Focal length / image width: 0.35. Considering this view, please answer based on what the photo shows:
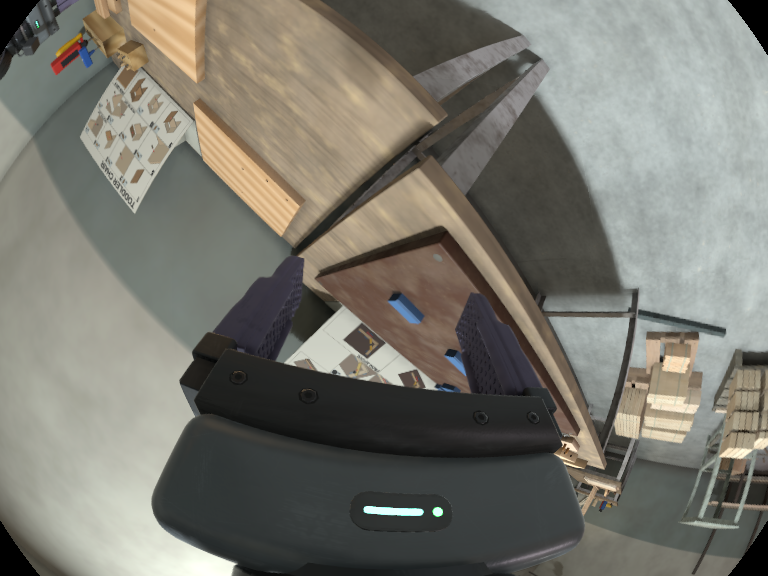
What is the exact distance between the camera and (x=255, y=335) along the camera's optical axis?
8.4 cm

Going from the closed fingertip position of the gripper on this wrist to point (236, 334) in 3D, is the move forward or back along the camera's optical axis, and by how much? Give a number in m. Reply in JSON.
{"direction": "back", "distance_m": 0.074}

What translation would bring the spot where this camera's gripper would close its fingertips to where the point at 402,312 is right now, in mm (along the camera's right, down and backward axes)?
(25, 29, -221)

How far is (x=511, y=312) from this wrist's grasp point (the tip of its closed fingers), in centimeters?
18.1

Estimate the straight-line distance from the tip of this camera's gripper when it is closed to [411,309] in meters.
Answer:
0.215

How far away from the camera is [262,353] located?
97mm

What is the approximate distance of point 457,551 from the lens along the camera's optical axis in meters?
0.030

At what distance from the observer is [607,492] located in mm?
1575

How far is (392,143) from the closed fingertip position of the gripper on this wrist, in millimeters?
190

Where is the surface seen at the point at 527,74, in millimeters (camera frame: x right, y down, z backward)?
(318, -473, -407)

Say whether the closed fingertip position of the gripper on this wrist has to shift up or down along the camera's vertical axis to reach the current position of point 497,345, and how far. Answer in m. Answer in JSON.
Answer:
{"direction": "down", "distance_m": 0.020}

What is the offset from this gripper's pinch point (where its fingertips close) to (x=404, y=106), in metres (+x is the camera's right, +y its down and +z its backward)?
(0.018, -0.172, -0.057)

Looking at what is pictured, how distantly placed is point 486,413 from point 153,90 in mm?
906

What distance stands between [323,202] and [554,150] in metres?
0.847

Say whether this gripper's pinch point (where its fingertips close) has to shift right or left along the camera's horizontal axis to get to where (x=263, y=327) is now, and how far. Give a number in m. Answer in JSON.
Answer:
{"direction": "left", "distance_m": 0.043}

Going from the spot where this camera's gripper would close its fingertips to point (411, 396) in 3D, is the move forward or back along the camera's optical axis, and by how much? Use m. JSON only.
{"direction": "back", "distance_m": 0.090}

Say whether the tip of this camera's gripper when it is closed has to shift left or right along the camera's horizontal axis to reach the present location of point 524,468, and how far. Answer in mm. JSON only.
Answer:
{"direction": "right", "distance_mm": 32}

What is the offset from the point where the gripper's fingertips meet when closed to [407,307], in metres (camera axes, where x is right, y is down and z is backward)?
(0.031, 0.022, -0.207)

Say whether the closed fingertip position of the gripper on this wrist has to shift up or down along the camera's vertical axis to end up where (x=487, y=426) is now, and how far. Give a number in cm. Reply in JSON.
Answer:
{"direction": "down", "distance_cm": 3.0}

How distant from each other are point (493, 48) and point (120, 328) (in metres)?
1.149
